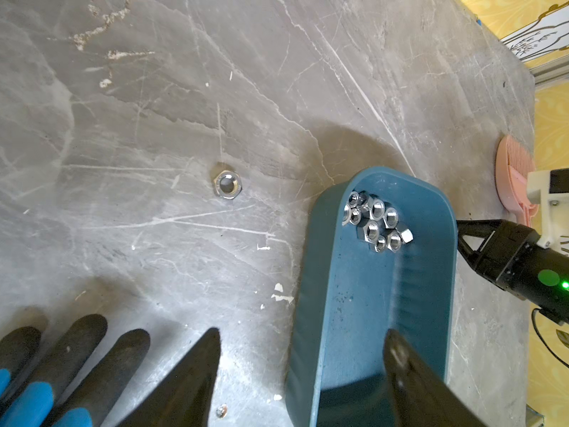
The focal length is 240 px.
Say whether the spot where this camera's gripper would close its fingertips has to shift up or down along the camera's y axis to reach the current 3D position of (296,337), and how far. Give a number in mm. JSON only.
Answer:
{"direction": "down", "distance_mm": 59}

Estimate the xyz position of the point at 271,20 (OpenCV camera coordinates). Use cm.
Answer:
(-1.2, -17.4, 22.5)

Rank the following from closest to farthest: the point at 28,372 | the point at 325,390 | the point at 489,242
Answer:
the point at 28,372 → the point at 325,390 → the point at 489,242

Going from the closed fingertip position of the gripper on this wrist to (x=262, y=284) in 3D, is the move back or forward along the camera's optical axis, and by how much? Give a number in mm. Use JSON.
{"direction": "forward", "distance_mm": 125}

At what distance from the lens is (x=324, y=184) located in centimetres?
25.2

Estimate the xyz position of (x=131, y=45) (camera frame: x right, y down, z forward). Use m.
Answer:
(-0.111, -0.115, 0.178)

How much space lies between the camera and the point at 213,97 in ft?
0.66

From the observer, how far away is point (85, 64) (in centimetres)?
16.7

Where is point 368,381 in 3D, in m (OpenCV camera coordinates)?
(0.097, 0.180, 0.271)

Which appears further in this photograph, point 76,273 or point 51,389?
point 76,273

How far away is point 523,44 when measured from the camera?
0.47 meters

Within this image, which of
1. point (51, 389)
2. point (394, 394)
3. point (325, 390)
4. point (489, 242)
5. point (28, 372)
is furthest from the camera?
point (489, 242)

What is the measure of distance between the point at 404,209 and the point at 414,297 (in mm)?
98

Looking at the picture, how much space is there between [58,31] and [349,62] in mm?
251

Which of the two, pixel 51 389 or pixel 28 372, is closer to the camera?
pixel 51 389

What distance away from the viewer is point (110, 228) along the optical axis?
17.4 centimetres

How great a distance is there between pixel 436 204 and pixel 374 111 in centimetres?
12.6

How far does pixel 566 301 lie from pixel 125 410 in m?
0.39

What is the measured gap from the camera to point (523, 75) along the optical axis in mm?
485

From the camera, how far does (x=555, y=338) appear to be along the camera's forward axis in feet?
1.62

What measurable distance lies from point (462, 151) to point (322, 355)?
37.8 centimetres

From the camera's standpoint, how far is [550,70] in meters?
0.51

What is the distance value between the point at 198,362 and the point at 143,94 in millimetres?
180

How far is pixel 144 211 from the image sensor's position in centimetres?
18.2

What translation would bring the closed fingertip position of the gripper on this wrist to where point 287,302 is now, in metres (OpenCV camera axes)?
(-0.002, 0.032, 0.136)

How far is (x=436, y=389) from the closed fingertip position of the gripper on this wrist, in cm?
4.9

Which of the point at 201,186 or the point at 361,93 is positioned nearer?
the point at 201,186
